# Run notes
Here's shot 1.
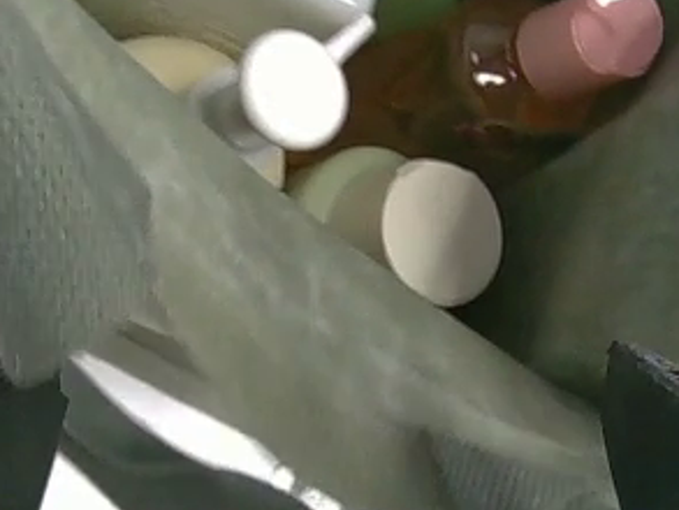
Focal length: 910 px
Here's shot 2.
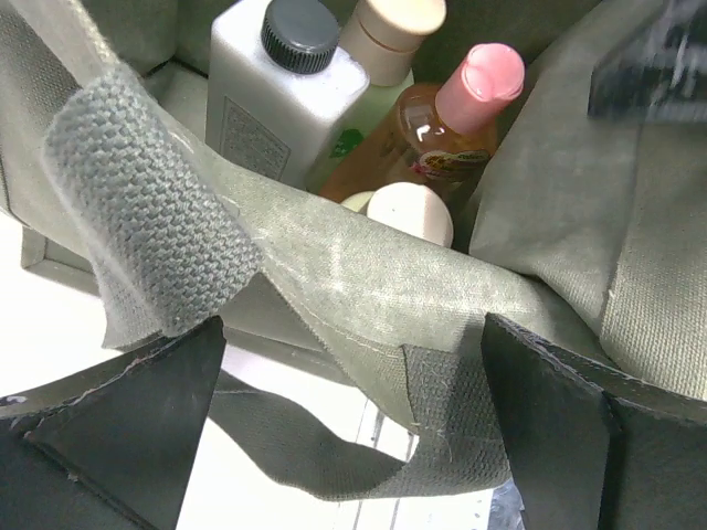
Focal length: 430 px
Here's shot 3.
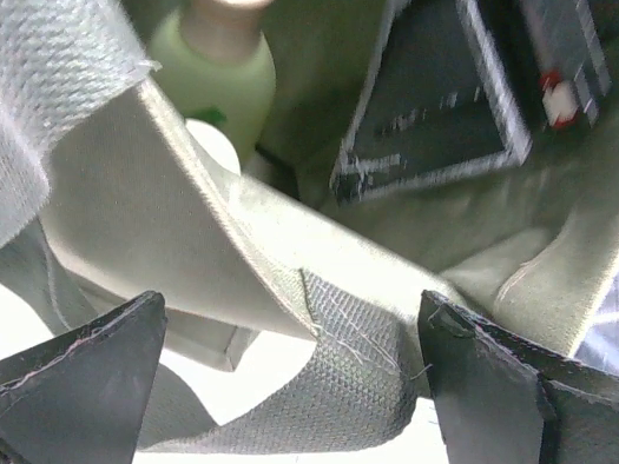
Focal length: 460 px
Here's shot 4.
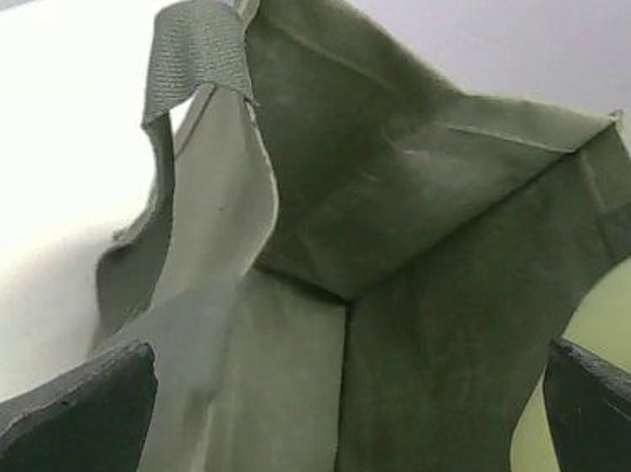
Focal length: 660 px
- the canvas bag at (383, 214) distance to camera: 0.40 m.
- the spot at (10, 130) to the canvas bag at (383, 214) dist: 0.31 m.
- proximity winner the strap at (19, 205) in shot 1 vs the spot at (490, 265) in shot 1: The strap at (19, 205) in shot 1.
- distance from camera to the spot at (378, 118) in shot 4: 0.32 m.
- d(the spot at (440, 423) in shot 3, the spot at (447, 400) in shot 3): 0.01 m.
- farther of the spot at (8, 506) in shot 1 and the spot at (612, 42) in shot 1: The spot at (612, 42) in shot 1.
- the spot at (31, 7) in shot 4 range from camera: 0.59 m.
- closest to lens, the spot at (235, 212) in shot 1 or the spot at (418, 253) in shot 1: The spot at (235, 212) in shot 1.
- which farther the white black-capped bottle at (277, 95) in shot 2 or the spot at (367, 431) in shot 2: The spot at (367, 431) in shot 2.
